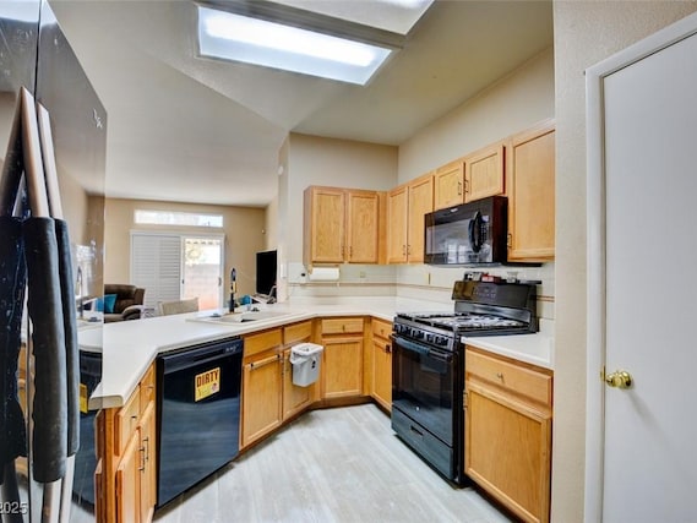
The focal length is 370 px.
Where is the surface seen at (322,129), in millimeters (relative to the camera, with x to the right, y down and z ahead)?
(-253, -1309, 3689)

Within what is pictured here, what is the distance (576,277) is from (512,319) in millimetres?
1051

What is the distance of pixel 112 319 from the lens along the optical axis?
5405 millimetres

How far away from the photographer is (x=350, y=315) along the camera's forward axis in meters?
3.29

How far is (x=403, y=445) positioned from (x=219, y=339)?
4.87ft

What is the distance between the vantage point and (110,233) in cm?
737

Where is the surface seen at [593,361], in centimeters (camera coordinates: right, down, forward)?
(88, 36, 134)

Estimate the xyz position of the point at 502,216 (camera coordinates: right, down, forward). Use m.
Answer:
(0.95, -0.28, 2.28)

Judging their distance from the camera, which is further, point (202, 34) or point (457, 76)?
point (457, 76)

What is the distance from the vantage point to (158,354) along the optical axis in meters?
1.80

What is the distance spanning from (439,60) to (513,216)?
1161mm

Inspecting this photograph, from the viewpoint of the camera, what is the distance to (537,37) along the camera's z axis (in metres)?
2.23

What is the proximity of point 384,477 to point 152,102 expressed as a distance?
11.1 ft

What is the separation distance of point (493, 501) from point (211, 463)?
1.56 metres

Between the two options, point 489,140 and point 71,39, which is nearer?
point 71,39

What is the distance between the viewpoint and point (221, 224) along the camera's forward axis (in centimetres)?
827

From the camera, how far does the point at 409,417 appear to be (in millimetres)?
2533

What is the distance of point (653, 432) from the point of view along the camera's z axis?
1.17m

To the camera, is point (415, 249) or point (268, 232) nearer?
point (415, 249)

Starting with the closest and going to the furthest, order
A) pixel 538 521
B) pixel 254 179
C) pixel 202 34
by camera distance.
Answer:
pixel 538 521, pixel 202 34, pixel 254 179

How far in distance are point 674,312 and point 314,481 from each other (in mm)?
1948

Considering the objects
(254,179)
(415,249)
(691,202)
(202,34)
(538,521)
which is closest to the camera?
(691,202)

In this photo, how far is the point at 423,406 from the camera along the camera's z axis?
93.7 inches
